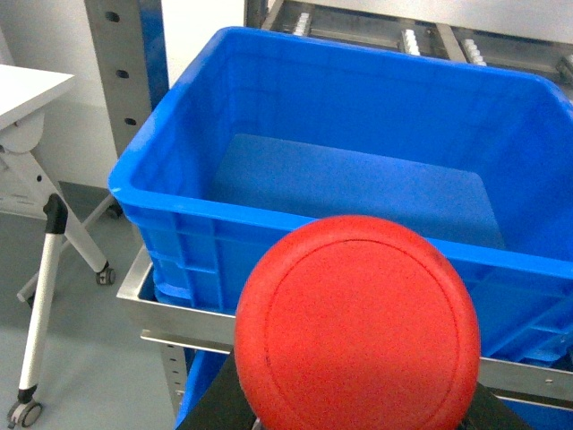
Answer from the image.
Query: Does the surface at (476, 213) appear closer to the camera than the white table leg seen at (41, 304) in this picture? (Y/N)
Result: Y
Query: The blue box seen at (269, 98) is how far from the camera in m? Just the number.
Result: 0.506
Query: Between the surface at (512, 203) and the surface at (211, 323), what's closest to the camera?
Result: surface at (211, 323)
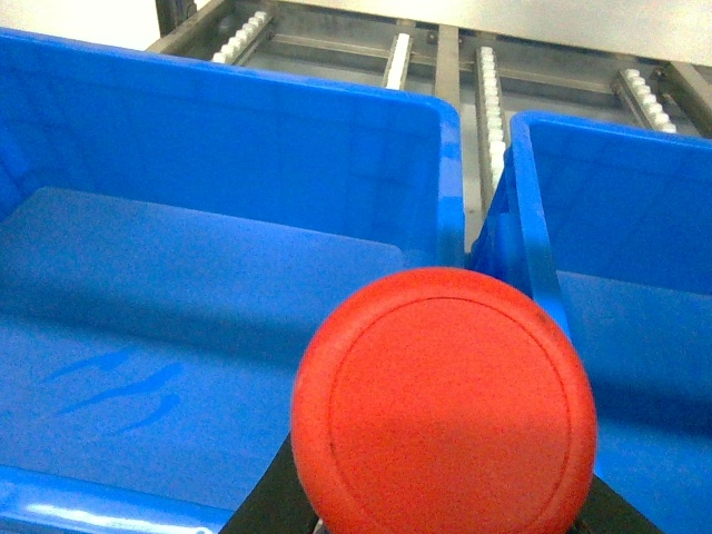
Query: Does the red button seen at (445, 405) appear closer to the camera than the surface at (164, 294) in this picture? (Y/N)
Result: Y
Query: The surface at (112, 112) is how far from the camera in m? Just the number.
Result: 0.382
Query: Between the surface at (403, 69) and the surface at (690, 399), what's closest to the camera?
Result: surface at (690, 399)
